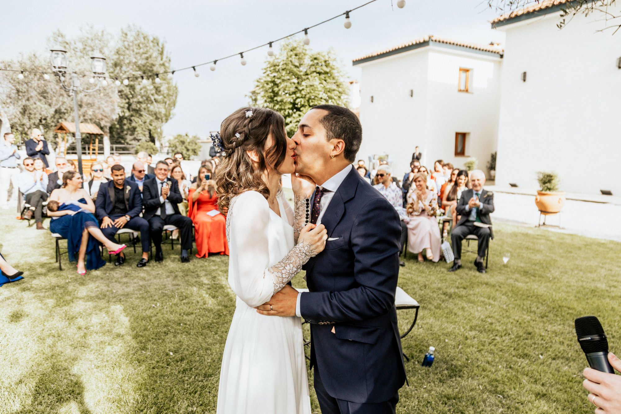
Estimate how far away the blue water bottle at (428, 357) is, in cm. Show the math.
Endpoints: (433, 346), (426, 366)
Physical span ≈ 21.2 cm
Span in pixels = sqrt((433 - 426)^2 + (366 - 346)^2) = 21 px
Focal length ≈ 370 px
Depth = focal length * physical span / span in pixels = 370 * 21.2 / 21 = 373.5 cm
